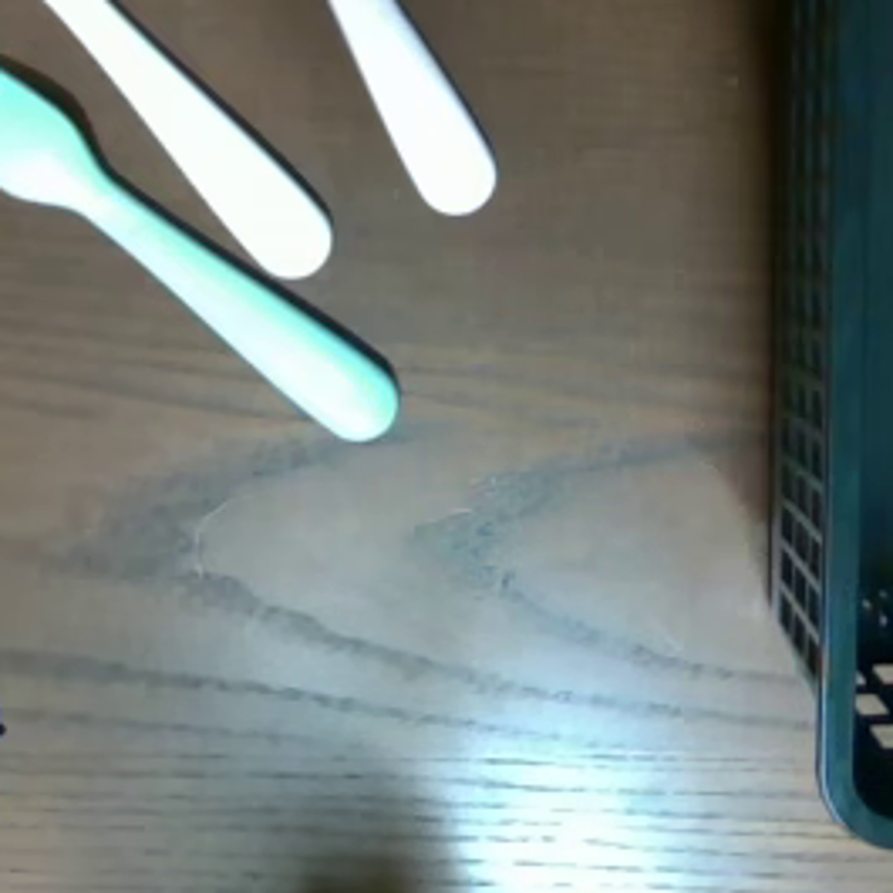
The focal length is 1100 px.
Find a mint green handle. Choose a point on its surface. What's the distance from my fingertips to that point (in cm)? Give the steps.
Where the fingertips would meet: at (466, 712), depth ~ 9.5 cm
Mint green handle: at (338, 385), depth ~ 30.4 cm
Forward = object depth - fingertip depth = 30.4 - 9.5 = 20.9 cm
Right of the fingertips ~ -3.8 cm
Down from the fingertips ~ -1.7 cm
Distance = sqrt(forward**2 + right**2 + down**2) = sqrt(20.9**2 + (-3.8)**2 + (-1.7)**2) = 21.3 cm
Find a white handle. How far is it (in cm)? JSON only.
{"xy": [234, 170], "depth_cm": 29.9}
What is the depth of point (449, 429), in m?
0.310
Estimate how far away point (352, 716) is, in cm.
31.7
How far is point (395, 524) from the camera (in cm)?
31.2
